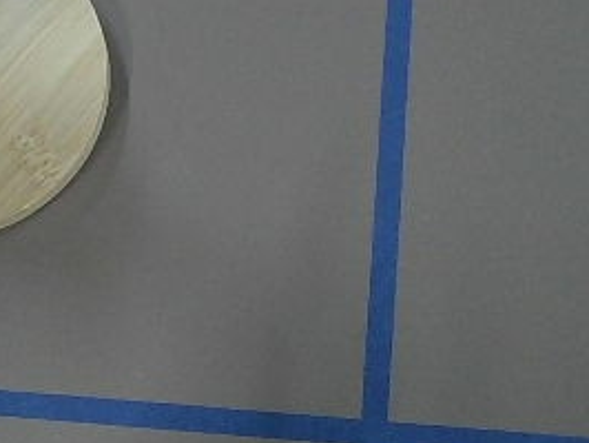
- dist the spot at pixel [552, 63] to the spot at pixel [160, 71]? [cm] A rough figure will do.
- 15 centimetres
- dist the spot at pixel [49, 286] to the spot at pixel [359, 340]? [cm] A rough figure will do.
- 12 centimetres
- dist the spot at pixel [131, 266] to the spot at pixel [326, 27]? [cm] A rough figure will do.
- 12 centimetres
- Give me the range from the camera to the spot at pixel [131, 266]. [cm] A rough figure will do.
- 40 centimetres
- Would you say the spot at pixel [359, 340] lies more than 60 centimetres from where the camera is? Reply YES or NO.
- NO
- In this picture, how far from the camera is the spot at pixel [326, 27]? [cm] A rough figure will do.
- 43 centimetres
